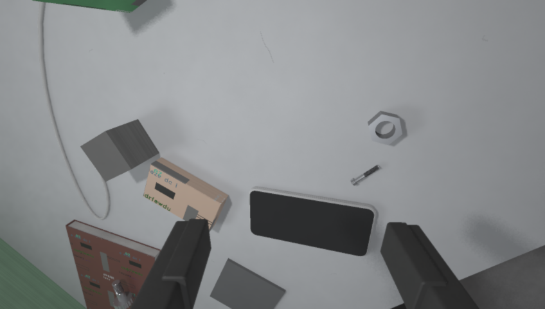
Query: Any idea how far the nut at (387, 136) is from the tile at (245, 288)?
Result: The segment joining the nut at (387, 136) and the tile at (245, 288) has a length of 0.293 m.
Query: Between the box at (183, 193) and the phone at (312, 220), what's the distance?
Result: The actual distance between the box at (183, 193) and the phone at (312, 220) is close to 0.157 m.
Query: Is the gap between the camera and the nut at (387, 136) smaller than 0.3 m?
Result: Yes.
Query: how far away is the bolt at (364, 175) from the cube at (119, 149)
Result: The Euclidean distance from the cube at (119, 149) to the bolt at (364, 175) measures 0.261 m.
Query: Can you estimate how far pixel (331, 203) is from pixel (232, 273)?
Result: In the real scene, pixel (232, 273) and pixel (331, 203) are separated by 0.193 m, point to point.
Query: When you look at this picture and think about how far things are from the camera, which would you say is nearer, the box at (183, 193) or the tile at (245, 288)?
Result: Looking at the box at (183, 193) and the tile at (245, 288), the camera sits closer to the box.
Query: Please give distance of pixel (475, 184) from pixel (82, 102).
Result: The 3D distance between pixel (475, 184) and pixel (82, 102) comes to 0.450 m.
